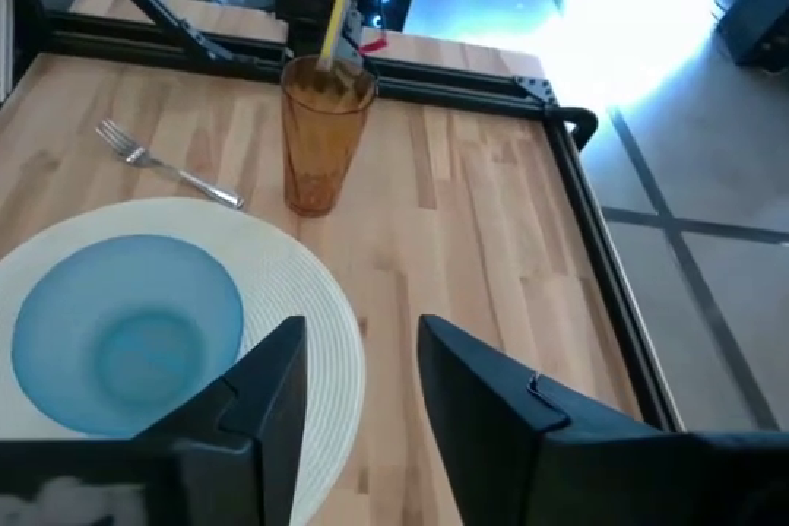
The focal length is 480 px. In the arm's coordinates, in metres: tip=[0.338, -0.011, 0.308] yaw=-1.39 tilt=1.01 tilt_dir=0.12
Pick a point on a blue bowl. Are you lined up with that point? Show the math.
Blue bowl: at (127, 336)
Going straight down, the gripper lands: below the image
Gap right in the image ≈ -0.165 m
Gap up in the image ≈ 0.154 m
Image right, in the arm's axes = (cos(yaw), sin(yaw)) = (cos(-1.39), sin(-1.39)) = (0.180, -0.984)
Image up, in the arm's axes = (-sin(yaw), cos(yaw)) = (0.984, 0.180)
Move = gap right × image right + gap up × image up = -0.165 × (0.180, -0.984) + 0.154 × (0.984, 0.180) = (0.122, 0.190) m
Goal = tip + move = (0.338, -0.011) + (0.122, 0.190) = (0.460, 0.179) m
Distance to move = √(0.122² + 0.190²) = 0.226 m
Lined up (within 0.02 m)? 0.226 ≥ 0.02, so no
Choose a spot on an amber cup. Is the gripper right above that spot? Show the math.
Amber cup: at (328, 95)
Going straight down, the gripper lands: below the image
Gap right in the image ≈ 0.006 m
Gap up in the image ≈ 0.355 m
Image right, in the arm's axes = (cos(yaw), sin(yaw)) = (cos(-1.39), sin(-1.39)) = (0.180, -0.984)
Image up, in the arm's axes = (-sin(yaw), cos(yaw)) = (0.984, 0.180)
Move = gap right × image right + gap up × image up = 0.006 × (0.180, -0.984) + 0.355 × (0.984, 0.180) = (0.350, 0.058) m
Goal = tip + move = (0.338, -0.011) + (0.350, 0.058) = (0.688, 0.047) m
Distance to move = √(0.350² + 0.058²) = 0.355 m
Lined up (within 0.02 m)? 0.355 ≥ 0.02, so no
